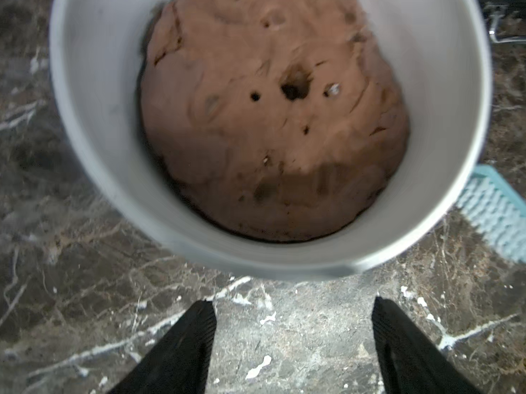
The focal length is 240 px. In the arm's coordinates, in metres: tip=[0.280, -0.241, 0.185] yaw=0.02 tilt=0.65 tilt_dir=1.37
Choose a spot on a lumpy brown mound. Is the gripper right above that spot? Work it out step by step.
Lumpy brown mound: pixel (271, 115)
Where the gripper would land: (268, 250)
Offset right in the picture ≈ -0.006 m
Offset up in the picture ≈ 0.089 m
Picture right, in the arm's axes = (cos(yaw), sin(yaw)) = (cos(0.02), sin(0.02)) = (1.000, 0.020)
Picture up, in the arm's axes = (-sin(yaw), cos(yaw)) = (-0.020, 1.000)
Move = offset right * picture right + offset up * picture up = -0.006 * (1.000, 0.020) + 0.089 * (-0.020, 1.000) = (-0.008, 0.089) m
New position = tip + move = (0.280, -0.241) + (-0.008, 0.089) = (0.272, -0.152) m
Distance to move = sqrt((-0.008)^2 + 0.089^2) = 0.089 m
Lined up (within 0.02 m)? 0.089 >= 0.02, so no
